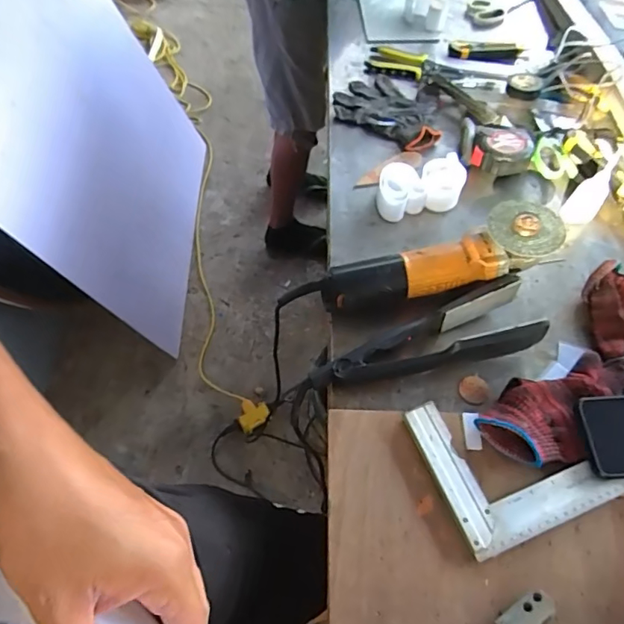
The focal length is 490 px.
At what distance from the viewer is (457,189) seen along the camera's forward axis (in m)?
0.697

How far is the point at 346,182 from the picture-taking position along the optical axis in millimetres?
741

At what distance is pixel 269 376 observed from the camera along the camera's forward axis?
53.72 inches

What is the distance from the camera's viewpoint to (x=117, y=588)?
0.771ft

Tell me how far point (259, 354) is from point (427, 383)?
86.8 centimetres

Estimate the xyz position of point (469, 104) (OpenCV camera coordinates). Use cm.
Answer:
(26.8, -35.1, 83.9)

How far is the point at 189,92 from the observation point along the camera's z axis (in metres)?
1.950

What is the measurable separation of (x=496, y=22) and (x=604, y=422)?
85.6 cm

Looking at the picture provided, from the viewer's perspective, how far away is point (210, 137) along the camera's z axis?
1.849 m

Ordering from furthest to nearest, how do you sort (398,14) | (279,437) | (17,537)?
(279,437) > (398,14) > (17,537)

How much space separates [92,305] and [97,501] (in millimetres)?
1027

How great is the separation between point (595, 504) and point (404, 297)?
29.1cm

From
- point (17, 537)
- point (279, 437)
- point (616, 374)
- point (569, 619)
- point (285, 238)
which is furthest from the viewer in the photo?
point (285, 238)

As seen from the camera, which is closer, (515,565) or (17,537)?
(17,537)

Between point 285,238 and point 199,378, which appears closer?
point 199,378

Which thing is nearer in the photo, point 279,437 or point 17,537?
point 17,537

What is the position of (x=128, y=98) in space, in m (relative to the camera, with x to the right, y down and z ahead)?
(-0.529, -0.613, 1.424)

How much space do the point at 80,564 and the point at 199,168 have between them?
1.628 meters

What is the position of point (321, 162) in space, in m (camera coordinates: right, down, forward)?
(0.035, -0.559, 1.848)

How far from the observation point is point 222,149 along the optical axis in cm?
180.0

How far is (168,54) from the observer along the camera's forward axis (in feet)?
6.650

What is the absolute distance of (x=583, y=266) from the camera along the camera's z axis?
0.672 metres

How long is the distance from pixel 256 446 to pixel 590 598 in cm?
91.6
